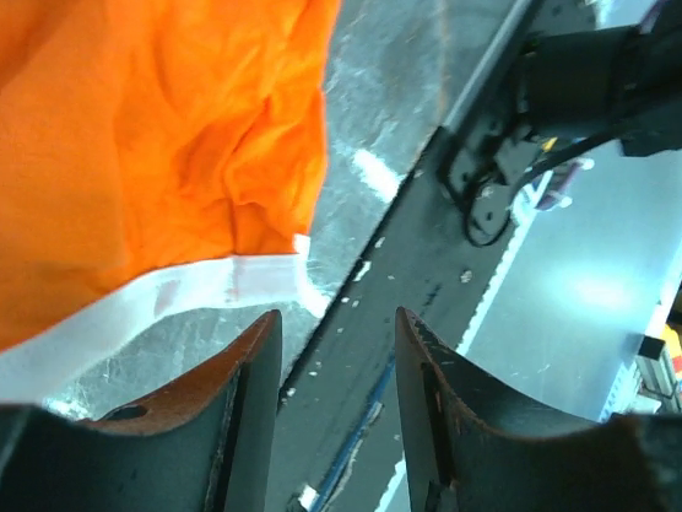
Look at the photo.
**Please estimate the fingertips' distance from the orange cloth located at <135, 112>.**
9 cm.

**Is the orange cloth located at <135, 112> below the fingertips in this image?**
No.

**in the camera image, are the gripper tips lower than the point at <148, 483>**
No.

